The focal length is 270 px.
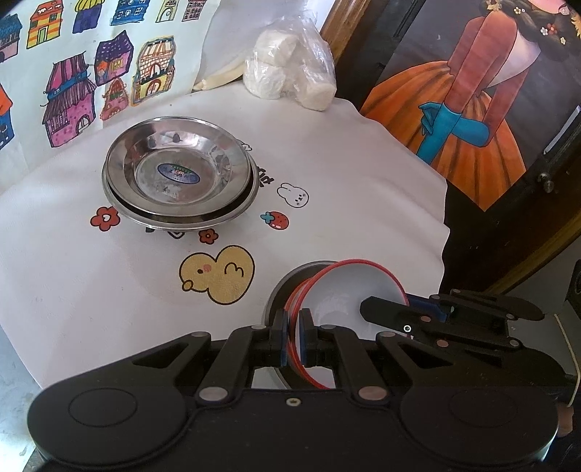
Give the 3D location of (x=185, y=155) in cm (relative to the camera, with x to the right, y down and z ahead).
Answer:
(-12.6, -11.1, 28.9)

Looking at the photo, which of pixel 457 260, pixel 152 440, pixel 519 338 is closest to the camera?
pixel 152 440

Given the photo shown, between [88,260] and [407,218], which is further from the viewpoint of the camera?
[407,218]

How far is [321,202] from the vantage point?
350 mm

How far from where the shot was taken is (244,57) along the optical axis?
1.432 feet

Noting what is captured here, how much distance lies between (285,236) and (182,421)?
0.251 meters

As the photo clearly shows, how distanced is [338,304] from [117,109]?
0.375 m

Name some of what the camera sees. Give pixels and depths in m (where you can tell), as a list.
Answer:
- white cloth [109,291]: 0.186 m
- grey steel plate [291,287]

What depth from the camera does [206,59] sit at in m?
0.376

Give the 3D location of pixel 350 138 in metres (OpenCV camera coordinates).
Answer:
(0.117, -0.225, 0.507)

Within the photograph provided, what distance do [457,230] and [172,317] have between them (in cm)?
107.3

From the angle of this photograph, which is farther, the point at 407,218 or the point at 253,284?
the point at 407,218

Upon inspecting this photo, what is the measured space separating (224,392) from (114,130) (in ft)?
1.217

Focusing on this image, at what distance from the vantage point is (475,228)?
903 millimetres

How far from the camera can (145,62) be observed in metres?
0.269

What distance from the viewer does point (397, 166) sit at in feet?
1.694

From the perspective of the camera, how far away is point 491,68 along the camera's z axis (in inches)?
20.60

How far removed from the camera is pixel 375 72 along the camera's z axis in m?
0.722
